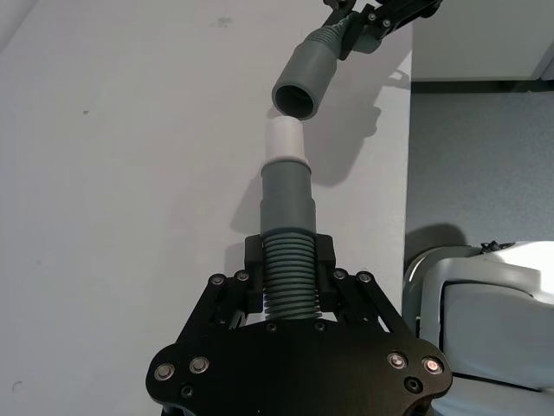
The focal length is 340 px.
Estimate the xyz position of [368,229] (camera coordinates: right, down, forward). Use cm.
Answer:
(7.3, 1.6, 26.9)

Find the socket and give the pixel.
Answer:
(296, 87)

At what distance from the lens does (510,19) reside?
103.6cm

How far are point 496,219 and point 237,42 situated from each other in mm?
1013

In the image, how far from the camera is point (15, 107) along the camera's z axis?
389mm

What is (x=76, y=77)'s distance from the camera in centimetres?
41.3

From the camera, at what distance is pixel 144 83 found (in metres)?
0.406

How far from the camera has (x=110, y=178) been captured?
0.332 m

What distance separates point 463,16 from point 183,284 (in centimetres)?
122.3

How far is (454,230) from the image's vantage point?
1056mm

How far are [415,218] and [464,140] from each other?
1.292 feet

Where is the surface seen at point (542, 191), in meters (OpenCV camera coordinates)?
(0.874, -0.060, 1.106)

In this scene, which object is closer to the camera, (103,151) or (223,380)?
(223,380)

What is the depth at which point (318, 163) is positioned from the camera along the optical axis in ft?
1.002

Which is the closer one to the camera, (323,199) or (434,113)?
(323,199)

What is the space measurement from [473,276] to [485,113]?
0.874m

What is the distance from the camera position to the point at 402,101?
0.326m

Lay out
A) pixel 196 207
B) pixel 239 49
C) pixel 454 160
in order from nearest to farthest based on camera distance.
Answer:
1. pixel 196 207
2. pixel 239 49
3. pixel 454 160
